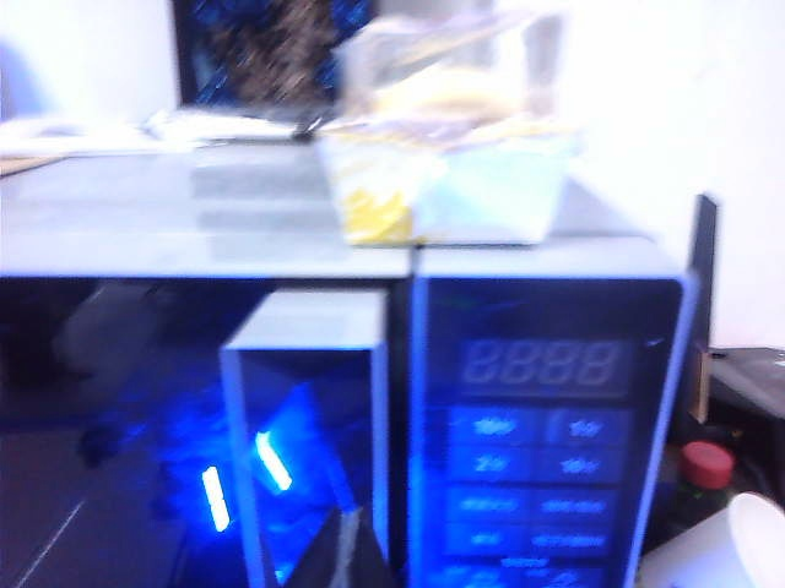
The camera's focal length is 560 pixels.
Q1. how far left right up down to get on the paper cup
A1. Right by 159 millimetres; down by 169 millimetres.

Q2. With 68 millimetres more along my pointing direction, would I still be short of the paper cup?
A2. Yep.

